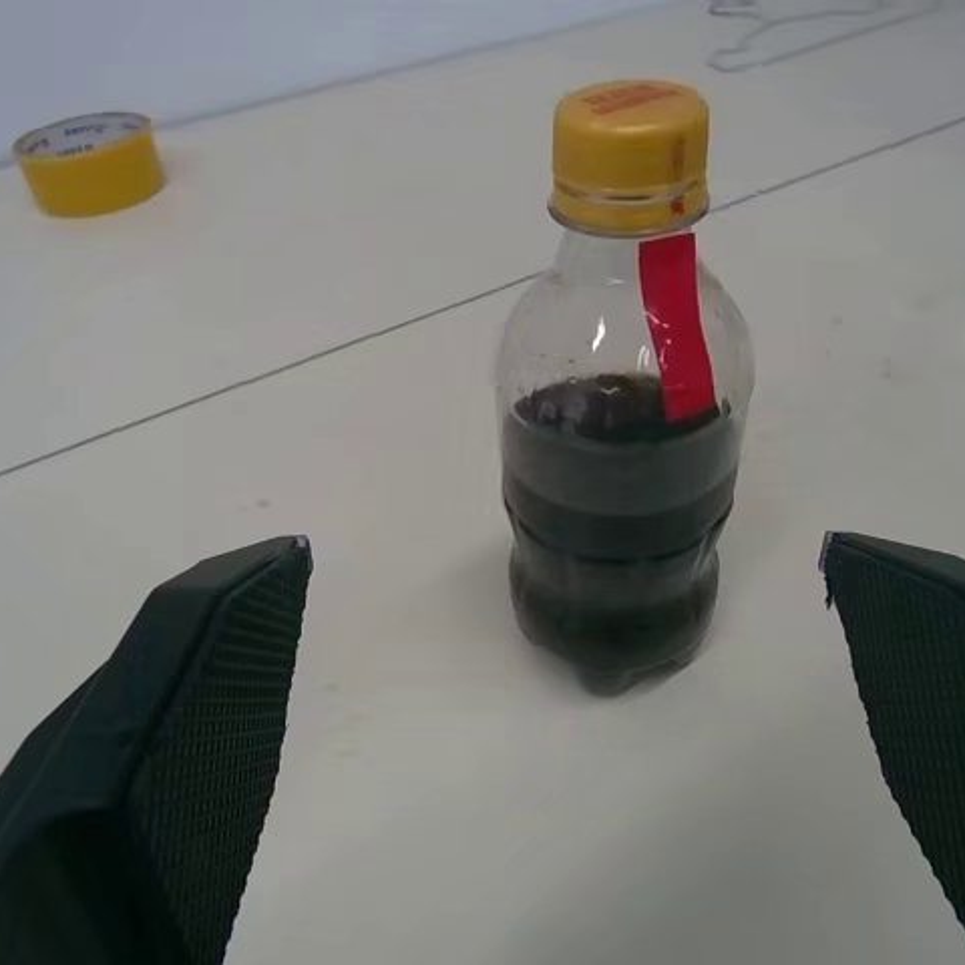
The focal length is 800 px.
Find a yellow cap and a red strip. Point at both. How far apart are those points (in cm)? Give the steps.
Yellow cap: at (632, 139), depth ≈ 13.2 cm
Red strip: at (668, 260), depth ≈ 14.7 cm
Difference across the image ≈ 1.9 cm
Depth difference = 14.7 - 13.2 = 1.5 cm
Straight-line distance = √(difference across the image² + depth difference²) = √(1.9² + 1.5²) = 2.4 cm
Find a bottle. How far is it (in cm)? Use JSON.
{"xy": [628, 360], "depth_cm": 15.7}
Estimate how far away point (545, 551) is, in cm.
18.9
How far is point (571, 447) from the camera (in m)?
0.165
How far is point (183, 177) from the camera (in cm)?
51.9
